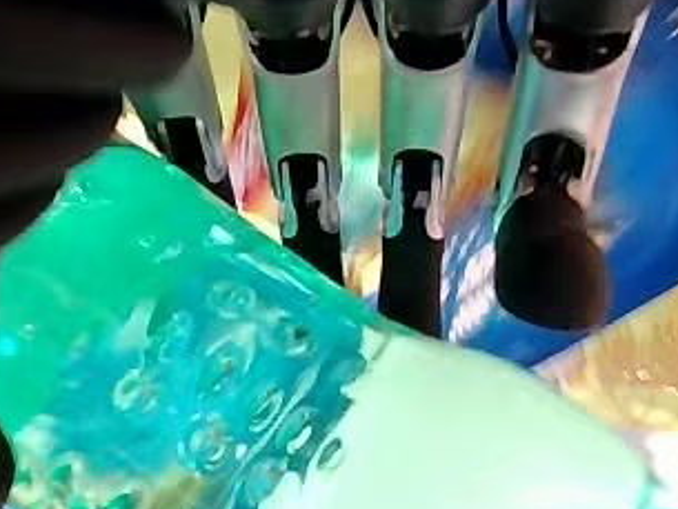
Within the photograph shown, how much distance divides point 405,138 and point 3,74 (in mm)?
104

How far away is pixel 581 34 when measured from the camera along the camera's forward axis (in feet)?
0.382

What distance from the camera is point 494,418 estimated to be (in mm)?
96

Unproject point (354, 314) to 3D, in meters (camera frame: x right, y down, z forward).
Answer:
(0.002, 0.009, 0.107)

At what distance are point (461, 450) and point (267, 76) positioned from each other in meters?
0.082

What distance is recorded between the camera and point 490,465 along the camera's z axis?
9.2 cm

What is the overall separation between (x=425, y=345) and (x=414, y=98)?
0.057 m

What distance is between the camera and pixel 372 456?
0.095 m

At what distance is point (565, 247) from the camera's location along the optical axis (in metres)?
0.130

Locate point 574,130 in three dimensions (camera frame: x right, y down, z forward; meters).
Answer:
(0.041, -0.021, 0.131)

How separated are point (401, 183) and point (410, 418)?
0.074 metres

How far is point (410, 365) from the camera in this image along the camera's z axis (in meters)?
0.100

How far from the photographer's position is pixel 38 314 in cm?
10.5

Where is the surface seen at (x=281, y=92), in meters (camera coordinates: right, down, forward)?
(-0.011, -0.031, 0.144)

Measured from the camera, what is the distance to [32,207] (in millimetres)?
67

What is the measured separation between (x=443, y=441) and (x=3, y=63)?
70 millimetres

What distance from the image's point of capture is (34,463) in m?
0.102
